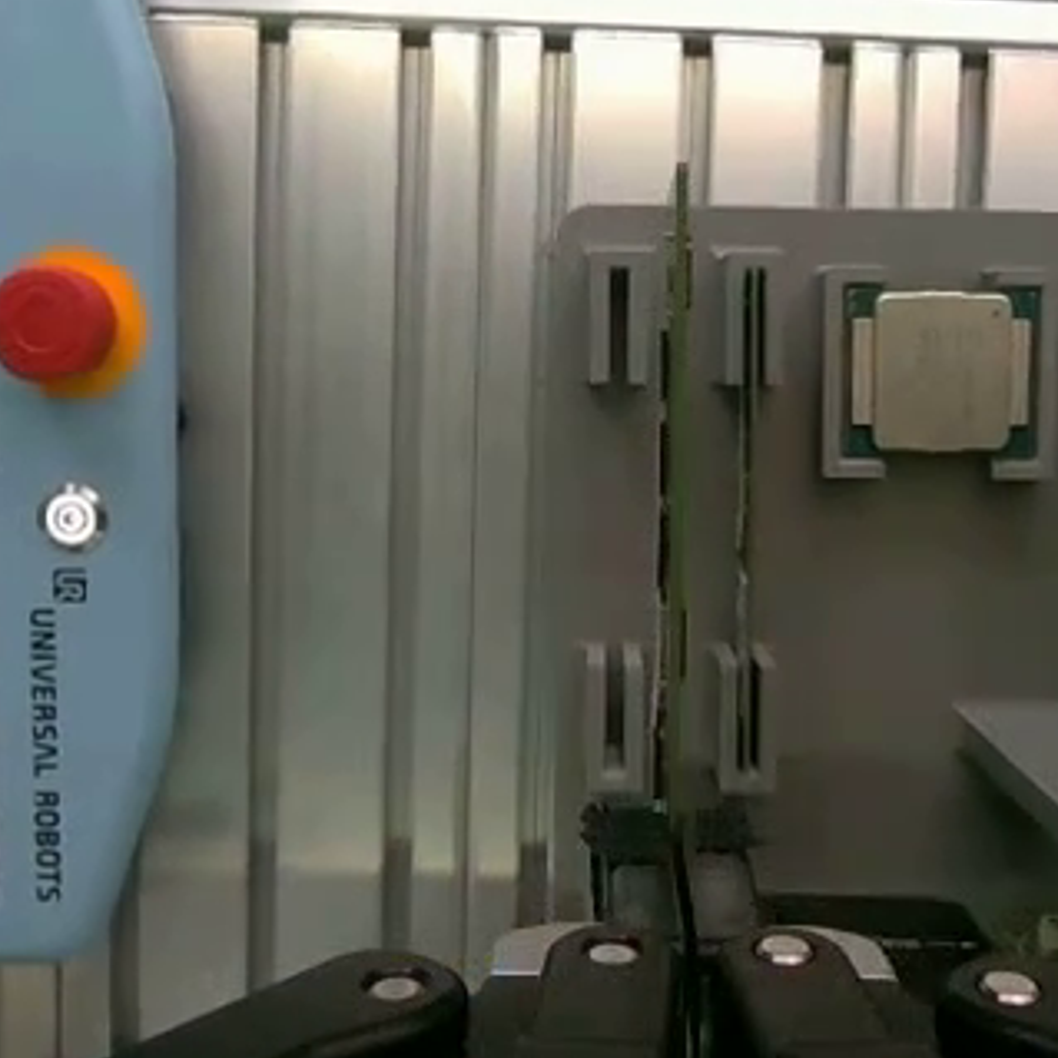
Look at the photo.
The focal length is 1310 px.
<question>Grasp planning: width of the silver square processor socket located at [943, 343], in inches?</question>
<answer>Looks like 1.5 in.</answer>
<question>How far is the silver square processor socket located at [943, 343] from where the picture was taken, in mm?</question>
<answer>Its depth is about 356 mm.</answer>
